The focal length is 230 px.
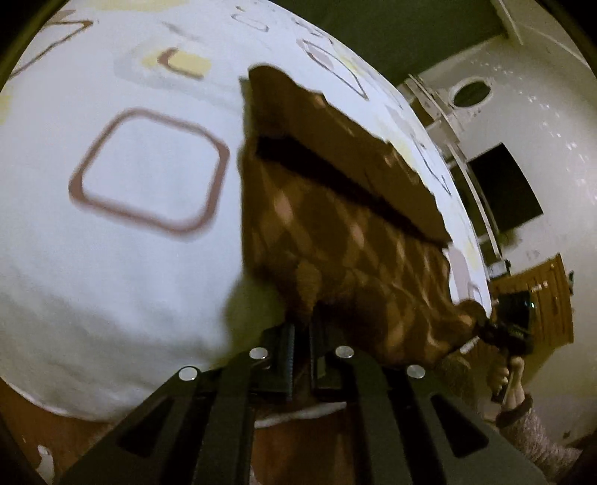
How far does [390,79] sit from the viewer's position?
2.174m

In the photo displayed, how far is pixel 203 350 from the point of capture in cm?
11.0

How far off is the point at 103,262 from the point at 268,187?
122mm

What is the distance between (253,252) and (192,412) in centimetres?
10.8

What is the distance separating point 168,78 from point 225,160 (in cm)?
13.0

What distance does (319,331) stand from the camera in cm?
9.1

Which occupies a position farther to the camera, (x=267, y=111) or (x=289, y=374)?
(x=267, y=111)

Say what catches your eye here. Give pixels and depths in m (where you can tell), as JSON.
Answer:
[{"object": "white bed sheet", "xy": [112, 261], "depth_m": 0.092}, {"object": "wooden cabinet", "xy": [537, 299]}, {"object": "dark screen", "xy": [504, 187]}]

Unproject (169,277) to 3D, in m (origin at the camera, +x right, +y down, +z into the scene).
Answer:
(-0.071, 0.014, 0.110)

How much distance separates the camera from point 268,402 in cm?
6.1

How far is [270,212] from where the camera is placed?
6.21 inches

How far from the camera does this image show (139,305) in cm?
9.5

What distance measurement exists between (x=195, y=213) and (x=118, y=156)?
0.234 feet

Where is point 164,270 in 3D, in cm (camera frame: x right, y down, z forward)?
(-7.4, 1.0, 11.0)

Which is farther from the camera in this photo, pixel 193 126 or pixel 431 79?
pixel 431 79

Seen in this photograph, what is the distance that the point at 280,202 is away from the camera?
16.6cm

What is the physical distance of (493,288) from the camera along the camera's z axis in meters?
1.282

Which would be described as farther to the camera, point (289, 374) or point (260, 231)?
point (260, 231)
